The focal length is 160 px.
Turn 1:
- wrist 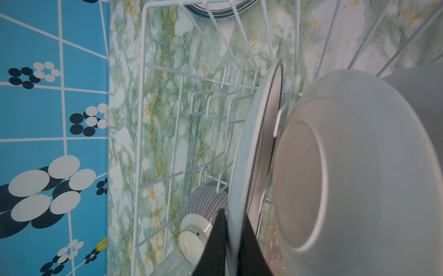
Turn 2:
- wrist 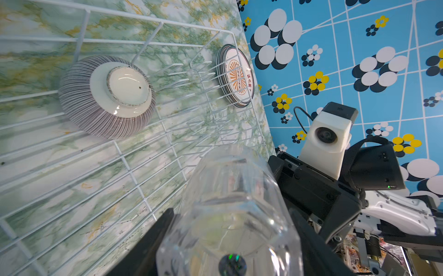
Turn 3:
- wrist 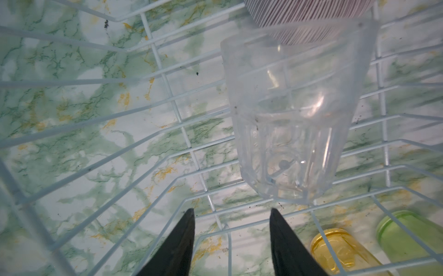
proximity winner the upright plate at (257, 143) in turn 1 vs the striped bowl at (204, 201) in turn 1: The upright plate
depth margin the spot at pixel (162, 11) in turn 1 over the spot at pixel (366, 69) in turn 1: 11.3 cm
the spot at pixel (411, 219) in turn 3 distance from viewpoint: 19.5 cm
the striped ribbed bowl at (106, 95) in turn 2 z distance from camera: 18.4 cm
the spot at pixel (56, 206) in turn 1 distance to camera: 38.6 cm
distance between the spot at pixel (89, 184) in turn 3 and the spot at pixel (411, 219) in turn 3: 41.2 cm
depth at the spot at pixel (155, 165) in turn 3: 18.1 cm
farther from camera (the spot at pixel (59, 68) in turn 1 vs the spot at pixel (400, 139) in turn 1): The spot at pixel (59, 68) in turn 1
